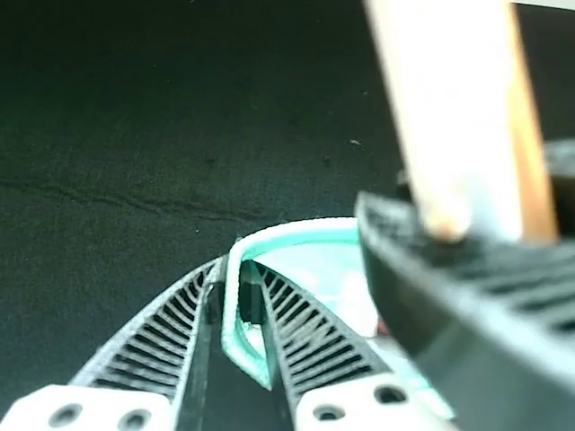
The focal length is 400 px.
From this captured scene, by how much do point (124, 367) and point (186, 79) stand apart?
14.83 inches

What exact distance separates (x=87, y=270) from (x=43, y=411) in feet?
1.031

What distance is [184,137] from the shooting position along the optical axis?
38.7cm

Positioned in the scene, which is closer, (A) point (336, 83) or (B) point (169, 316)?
(B) point (169, 316)

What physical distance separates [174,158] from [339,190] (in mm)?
161

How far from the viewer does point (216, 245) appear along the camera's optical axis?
33.3 cm

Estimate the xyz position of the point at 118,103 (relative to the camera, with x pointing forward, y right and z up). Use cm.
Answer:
(42.6, -17.7, 11.5)

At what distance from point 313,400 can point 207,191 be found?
296 millimetres

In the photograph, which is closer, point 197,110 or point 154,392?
point 154,392

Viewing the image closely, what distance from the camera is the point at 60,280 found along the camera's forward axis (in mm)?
359

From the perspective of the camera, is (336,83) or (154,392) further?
(336,83)

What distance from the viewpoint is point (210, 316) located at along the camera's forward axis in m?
0.121

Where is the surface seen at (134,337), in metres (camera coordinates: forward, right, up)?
(0.097, -0.036, -0.029)

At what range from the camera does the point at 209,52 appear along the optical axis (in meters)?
0.422

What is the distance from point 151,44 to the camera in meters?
0.448

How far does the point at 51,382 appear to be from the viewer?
0.324 meters

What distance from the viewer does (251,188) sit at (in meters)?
0.346

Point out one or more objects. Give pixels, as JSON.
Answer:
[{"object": "pouch", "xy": [296, 236]}]
